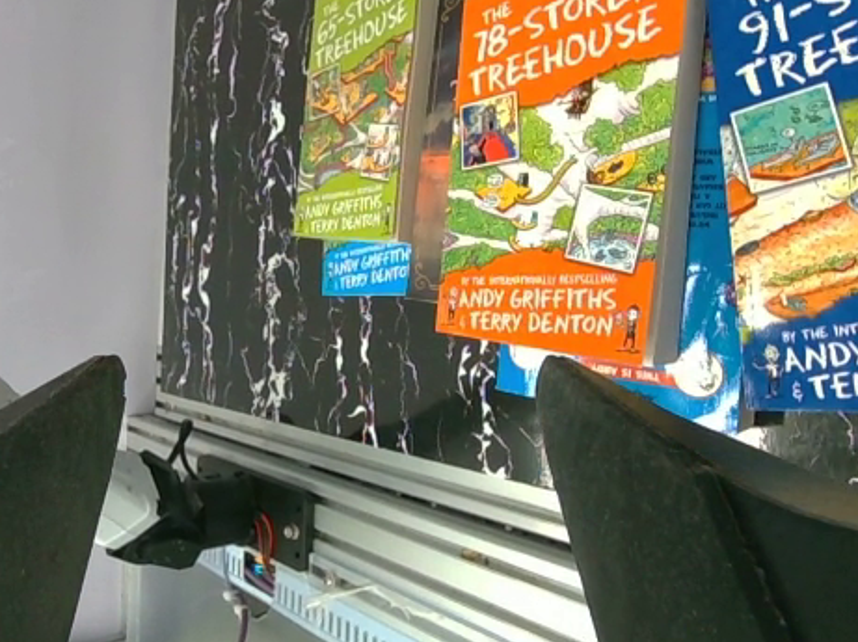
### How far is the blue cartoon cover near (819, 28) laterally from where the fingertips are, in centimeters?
right by 20.8

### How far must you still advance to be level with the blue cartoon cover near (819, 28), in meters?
0.195

